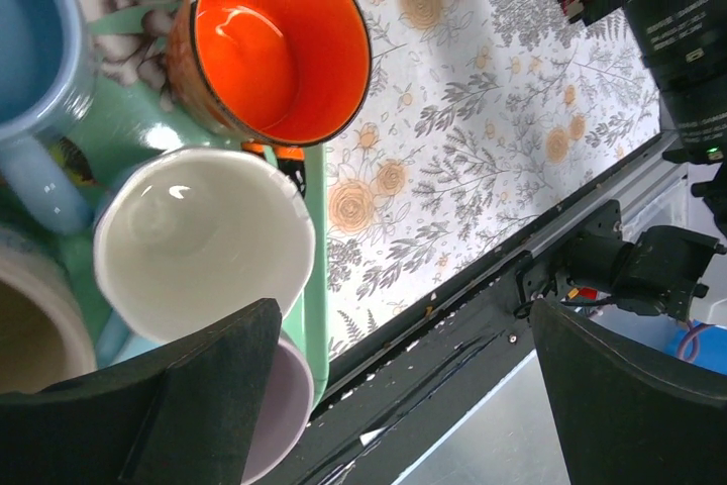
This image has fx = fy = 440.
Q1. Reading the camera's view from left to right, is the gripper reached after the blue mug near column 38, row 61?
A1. yes

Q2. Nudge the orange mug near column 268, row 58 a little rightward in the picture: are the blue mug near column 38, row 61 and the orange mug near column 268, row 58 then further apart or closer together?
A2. further apart

